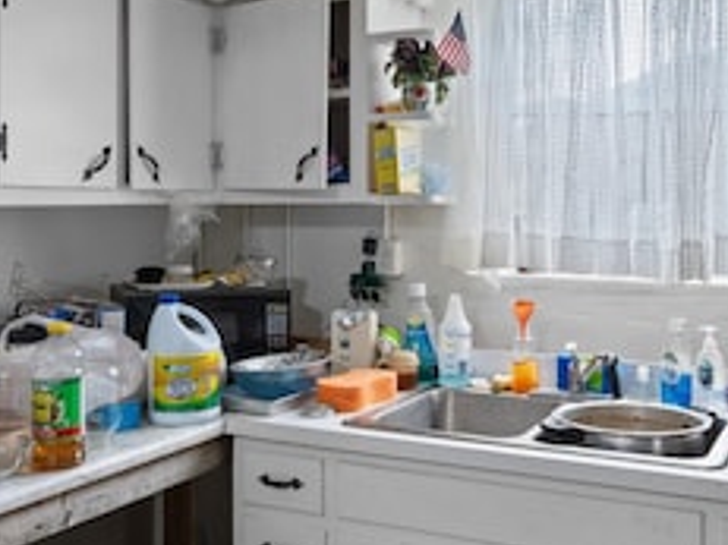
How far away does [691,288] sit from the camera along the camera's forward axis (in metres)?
2.28

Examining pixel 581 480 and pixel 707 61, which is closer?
pixel 581 480

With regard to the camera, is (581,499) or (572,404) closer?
(581,499)

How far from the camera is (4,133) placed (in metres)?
2.14

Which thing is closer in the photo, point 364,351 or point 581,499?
point 581,499

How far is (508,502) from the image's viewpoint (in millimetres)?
1843

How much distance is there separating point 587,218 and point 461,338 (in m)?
0.49

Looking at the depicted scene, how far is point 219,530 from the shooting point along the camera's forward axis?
2.85 m

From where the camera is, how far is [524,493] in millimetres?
1826

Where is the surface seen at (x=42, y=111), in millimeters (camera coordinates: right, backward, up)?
(-756, -2238, 384)

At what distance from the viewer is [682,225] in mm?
2297

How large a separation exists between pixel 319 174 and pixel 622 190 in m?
0.84

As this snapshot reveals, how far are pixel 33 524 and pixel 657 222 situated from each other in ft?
5.40

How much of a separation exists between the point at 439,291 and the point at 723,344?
0.84m

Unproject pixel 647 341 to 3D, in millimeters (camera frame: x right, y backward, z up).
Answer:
(779, -2350, -190)

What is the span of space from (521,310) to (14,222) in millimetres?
1392

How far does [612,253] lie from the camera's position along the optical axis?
2405 mm

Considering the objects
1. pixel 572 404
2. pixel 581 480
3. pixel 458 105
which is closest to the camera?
pixel 581 480

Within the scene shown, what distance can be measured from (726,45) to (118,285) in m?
1.77

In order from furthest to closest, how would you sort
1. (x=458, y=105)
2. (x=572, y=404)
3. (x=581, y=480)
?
(x=458, y=105)
(x=572, y=404)
(x=581, y=480)

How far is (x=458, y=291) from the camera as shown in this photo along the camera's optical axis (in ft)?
8.65

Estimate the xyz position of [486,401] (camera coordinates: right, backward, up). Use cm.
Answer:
(34, -235, -35)

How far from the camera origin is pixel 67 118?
7.54 ft
